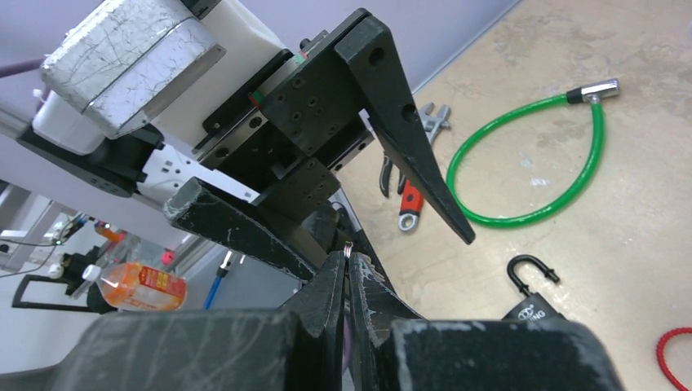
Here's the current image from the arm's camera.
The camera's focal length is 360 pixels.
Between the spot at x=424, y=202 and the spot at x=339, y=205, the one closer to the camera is the spot at x=424, y=202.
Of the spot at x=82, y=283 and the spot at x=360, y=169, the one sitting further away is the spot at x=82, y=283.
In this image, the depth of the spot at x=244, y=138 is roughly 0.16 m.
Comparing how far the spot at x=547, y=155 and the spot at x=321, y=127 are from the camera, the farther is the spot at x=547, y=155.
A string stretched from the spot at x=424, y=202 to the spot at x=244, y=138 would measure 0.44 m.
